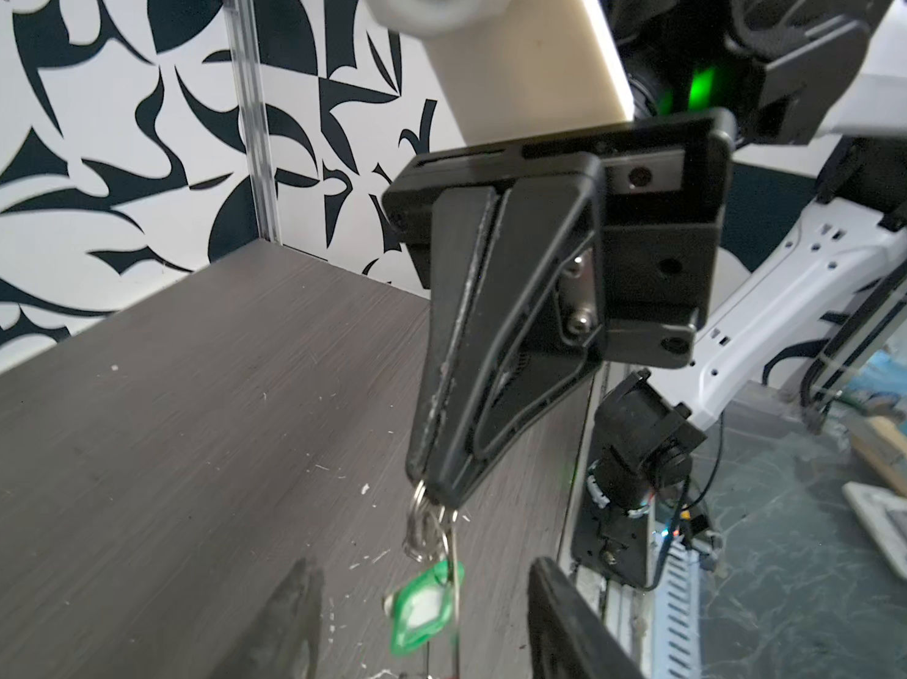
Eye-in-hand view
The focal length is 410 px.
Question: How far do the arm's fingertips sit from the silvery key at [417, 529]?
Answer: Around 0.5 in to the silvery key at [417, 529].

